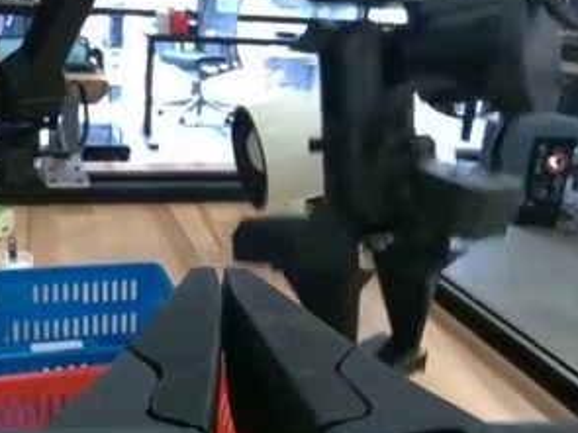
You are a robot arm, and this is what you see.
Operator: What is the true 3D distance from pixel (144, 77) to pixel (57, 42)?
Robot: 353.6 cm
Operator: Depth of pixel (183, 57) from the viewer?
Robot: 400.7 cm
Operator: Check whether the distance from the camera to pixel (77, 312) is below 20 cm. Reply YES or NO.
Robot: NO
